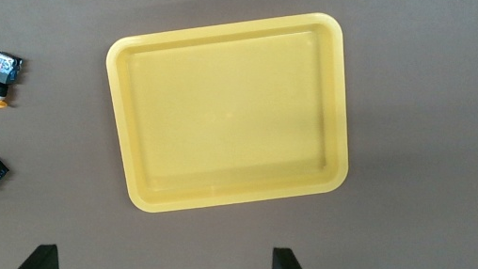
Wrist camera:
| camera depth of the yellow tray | 55.5 centimetres |
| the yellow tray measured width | 33.1 centimetres |
